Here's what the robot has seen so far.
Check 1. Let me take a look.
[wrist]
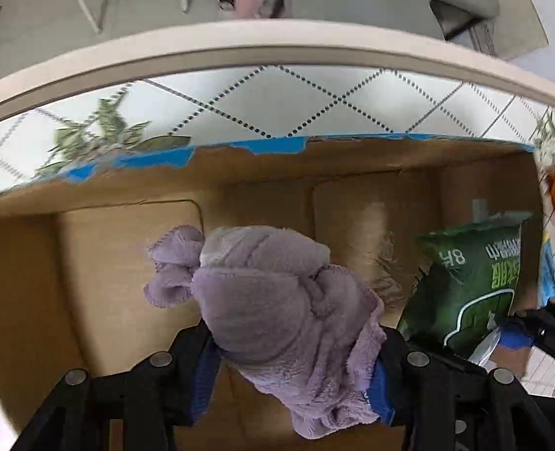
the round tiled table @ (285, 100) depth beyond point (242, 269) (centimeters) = 13
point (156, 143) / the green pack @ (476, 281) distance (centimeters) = 23
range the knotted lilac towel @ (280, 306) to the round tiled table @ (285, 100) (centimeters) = 18
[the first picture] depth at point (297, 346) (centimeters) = 9
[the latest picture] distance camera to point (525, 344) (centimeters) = 11
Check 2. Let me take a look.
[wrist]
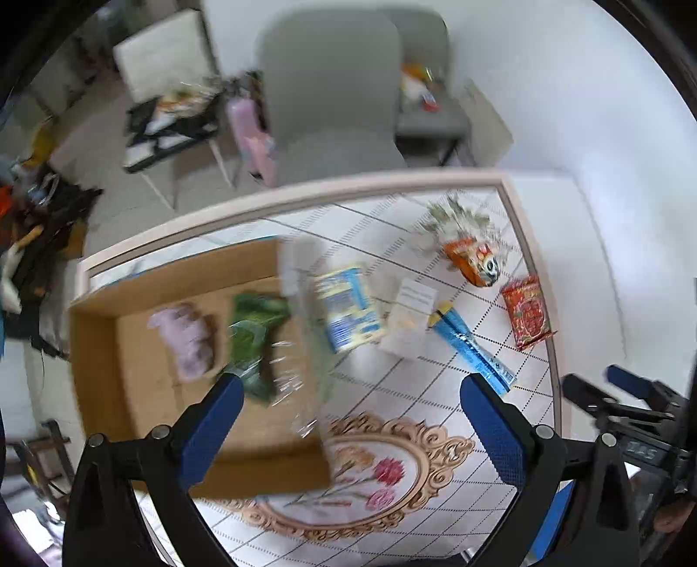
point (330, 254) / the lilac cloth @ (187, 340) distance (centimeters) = 22
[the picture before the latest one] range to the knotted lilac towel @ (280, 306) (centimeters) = 9
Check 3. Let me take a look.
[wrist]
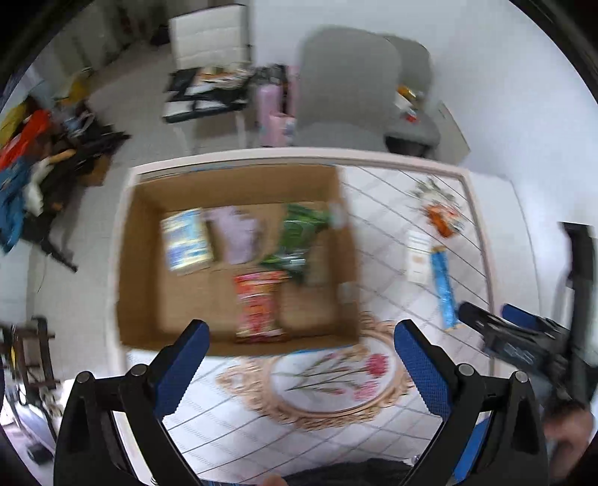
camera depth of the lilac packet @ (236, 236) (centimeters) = 35
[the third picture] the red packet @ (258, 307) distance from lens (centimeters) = 33
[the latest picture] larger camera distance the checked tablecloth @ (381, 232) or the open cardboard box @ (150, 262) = checked tablecloth
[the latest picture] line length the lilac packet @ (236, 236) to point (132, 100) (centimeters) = 242
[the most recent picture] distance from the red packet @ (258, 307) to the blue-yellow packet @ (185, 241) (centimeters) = 15
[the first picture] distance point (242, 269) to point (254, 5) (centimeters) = 93
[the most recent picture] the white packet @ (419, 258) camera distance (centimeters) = 42
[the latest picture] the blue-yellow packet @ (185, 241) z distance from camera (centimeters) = 33
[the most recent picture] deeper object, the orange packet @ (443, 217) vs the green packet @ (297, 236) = orange packet
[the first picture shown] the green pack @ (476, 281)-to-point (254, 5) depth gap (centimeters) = 62
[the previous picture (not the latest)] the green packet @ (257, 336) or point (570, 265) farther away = point (570, 265)
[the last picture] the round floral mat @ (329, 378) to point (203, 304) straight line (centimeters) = 25
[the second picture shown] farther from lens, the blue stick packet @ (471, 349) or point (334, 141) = point (334, 141)
